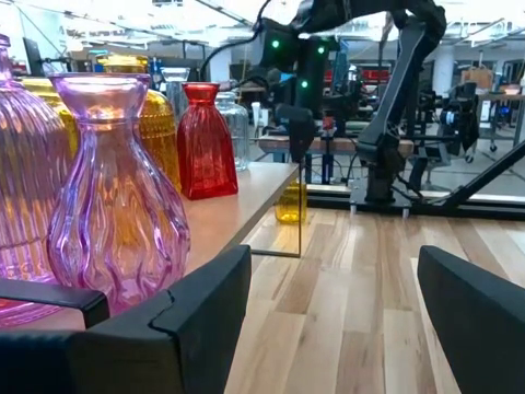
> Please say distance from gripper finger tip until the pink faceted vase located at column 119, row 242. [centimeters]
Around 10.1 cm
